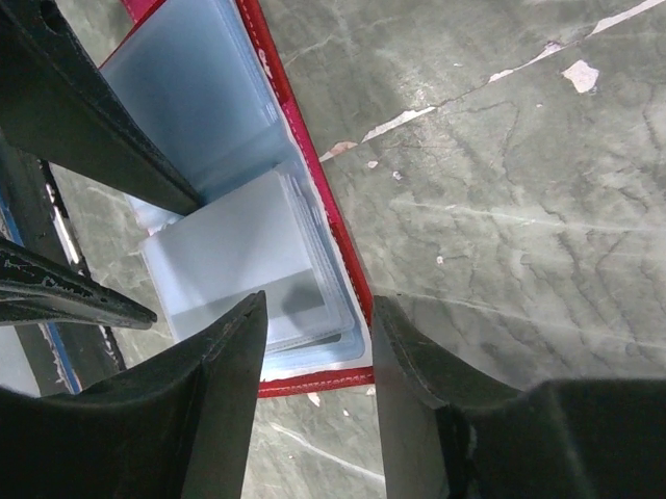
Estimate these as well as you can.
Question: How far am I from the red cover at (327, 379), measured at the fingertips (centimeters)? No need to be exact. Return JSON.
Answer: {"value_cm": 4}

